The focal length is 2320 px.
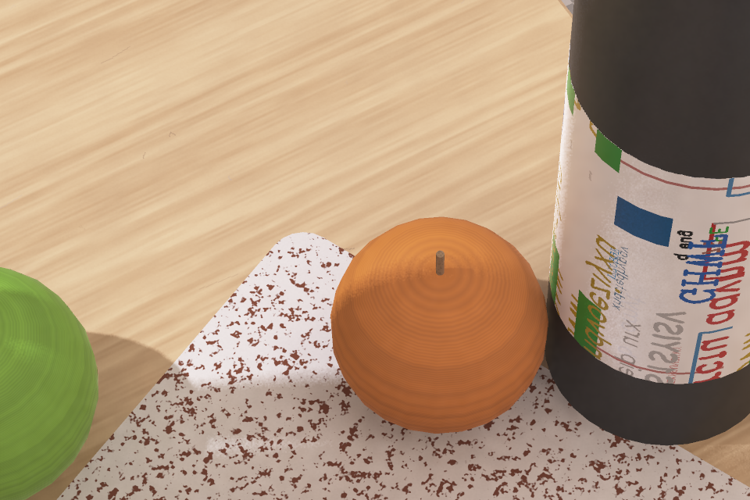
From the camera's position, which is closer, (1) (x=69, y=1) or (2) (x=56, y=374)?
(2) (x=56, y=374)

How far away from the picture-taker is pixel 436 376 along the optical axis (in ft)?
2.279

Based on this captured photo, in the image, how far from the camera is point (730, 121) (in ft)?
1.930

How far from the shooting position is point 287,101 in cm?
81.2

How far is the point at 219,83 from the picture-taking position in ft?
2.680

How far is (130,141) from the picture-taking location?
2.637 feet

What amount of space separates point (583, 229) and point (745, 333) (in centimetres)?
6.3

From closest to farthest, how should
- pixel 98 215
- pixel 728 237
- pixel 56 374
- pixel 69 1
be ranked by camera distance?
pixel 728 237
pixel 56 374
pixel 98 215
pixel 69 1

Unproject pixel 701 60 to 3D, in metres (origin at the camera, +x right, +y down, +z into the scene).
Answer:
(0.081, -0.047, 0.575)

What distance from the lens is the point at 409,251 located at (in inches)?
27.75

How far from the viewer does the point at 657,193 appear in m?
0.621

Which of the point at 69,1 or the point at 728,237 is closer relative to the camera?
the point at 728,237

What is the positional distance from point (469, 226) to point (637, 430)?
0.277ft

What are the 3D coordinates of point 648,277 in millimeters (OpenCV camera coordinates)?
(78, 8, 656)

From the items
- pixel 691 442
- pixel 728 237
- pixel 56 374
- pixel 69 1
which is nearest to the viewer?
pixel 728 237

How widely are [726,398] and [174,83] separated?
230 millimetres

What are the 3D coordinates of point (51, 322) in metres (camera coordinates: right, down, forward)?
(-0.097, 0.022, 0.695)

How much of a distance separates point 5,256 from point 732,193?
0.274m

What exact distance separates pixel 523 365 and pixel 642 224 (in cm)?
8.6

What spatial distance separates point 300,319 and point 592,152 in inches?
6.51

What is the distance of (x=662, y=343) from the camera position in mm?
683

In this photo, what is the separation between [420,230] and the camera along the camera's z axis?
0.712 metres
